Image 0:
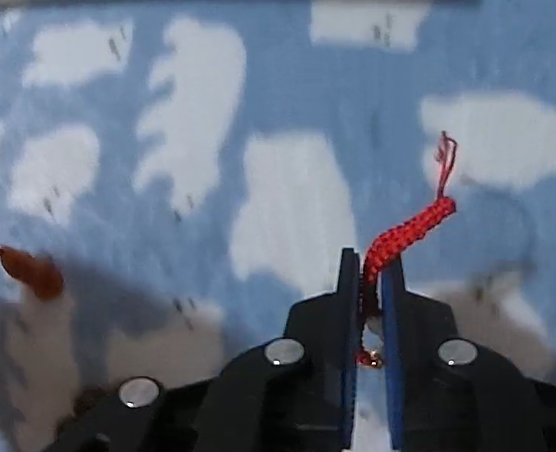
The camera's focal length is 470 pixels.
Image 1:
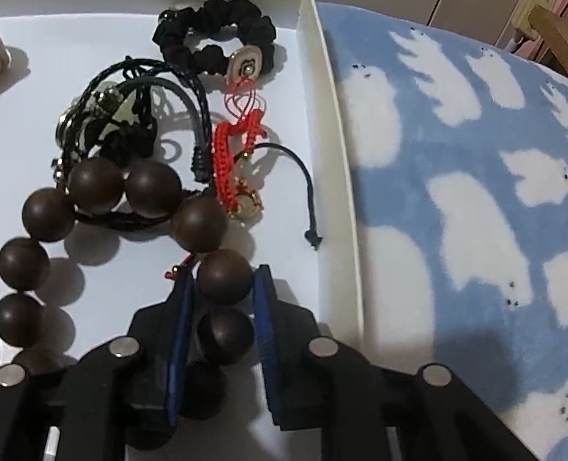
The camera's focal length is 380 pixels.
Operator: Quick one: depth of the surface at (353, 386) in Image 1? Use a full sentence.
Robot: Measured from the camera, the surface at (353, 386) in Image 1 is 7 centimeters away.
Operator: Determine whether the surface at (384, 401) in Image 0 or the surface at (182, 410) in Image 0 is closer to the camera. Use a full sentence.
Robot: Of the surface at (384, 401) in Image 0 and the surface at (182, 410) in Image 0, nearest the camera position is the surface at (182, 410) in Image 0.
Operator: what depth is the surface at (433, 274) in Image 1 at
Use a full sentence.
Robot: The surface at (433, 274) in Image 1 appears at a camera distance of 16 centimeters.
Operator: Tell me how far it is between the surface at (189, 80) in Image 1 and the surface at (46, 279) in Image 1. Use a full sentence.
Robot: The surface at (189, 80) in Image 1 and the surface at (46, 279) in Image 1 sit about 10 centimeters from each other.
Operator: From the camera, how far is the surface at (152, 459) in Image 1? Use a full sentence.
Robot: The surface at (152, 459) in Image 1 appears at a camera distance of 10 centimeters.
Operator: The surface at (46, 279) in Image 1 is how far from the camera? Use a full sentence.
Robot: The camera sees the surface at (46, 279) in Image 1 at a depth of 12 centimeters.
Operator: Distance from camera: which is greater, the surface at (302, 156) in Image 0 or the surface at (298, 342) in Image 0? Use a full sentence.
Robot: Of the pair the surface at (302, 156) in Image 0 and the surface at (298, 342) in Image 0, the one farther out is the surface at (302, 156) in Image 0.
